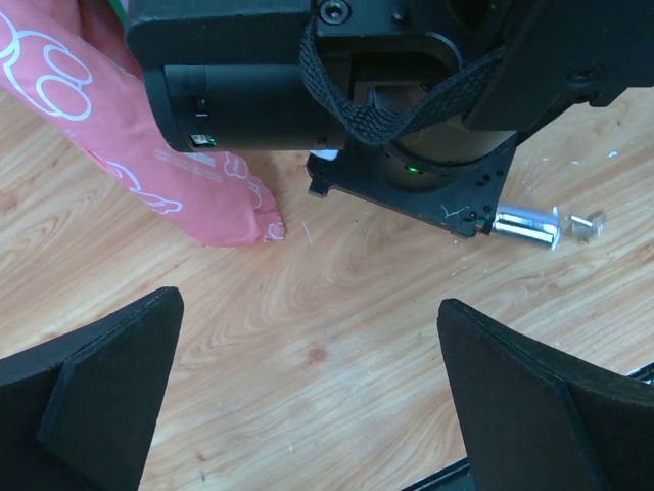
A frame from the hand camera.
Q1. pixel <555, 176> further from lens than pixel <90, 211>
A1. no

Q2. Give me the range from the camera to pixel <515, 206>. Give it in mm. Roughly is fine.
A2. 348 mm

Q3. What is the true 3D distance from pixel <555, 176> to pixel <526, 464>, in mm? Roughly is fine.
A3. 310 mm

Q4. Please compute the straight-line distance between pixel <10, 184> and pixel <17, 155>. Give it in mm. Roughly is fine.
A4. 35 mm

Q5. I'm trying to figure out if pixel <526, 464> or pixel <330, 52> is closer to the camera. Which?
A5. pixel <526, 464>

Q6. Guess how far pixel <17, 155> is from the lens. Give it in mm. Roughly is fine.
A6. 491 mm

